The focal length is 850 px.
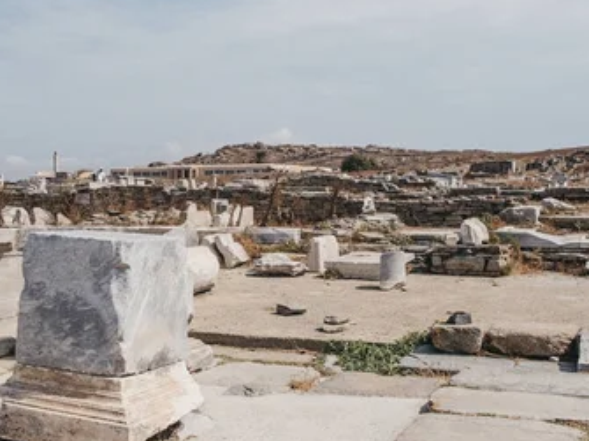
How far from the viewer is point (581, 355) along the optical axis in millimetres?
6015

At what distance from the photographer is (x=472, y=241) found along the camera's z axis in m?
11.8

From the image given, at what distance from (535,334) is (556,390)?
103cm

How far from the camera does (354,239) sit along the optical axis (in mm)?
13963

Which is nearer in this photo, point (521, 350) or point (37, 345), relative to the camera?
point (37, 345)

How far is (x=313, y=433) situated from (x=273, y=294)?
16.9ft

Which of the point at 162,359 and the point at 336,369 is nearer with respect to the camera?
the point at 162,359

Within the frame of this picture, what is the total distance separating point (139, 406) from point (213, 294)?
563 cm

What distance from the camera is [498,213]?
55.3 ft

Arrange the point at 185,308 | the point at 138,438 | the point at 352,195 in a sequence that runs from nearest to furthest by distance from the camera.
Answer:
the point at 138,438 < the point at 185,308 < the point at 352,195

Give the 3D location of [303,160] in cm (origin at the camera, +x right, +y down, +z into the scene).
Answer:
(59, -401, 5663)

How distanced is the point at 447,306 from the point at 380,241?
198 inches

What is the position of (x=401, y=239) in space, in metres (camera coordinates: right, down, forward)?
(1.72, 0.31, 13.64)

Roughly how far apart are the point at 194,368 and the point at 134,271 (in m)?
2.06

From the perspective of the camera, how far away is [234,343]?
7147 millimetres

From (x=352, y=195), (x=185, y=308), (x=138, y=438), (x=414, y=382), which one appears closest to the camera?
(x=138, y=438)

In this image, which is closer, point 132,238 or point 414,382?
point 132,238

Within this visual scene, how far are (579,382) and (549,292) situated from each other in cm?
404

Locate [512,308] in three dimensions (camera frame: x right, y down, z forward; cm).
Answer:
(217, 87, 850)

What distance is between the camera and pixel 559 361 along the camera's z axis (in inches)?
247

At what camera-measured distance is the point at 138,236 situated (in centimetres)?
445

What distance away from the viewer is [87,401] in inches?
160

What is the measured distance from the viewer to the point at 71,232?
4.49m
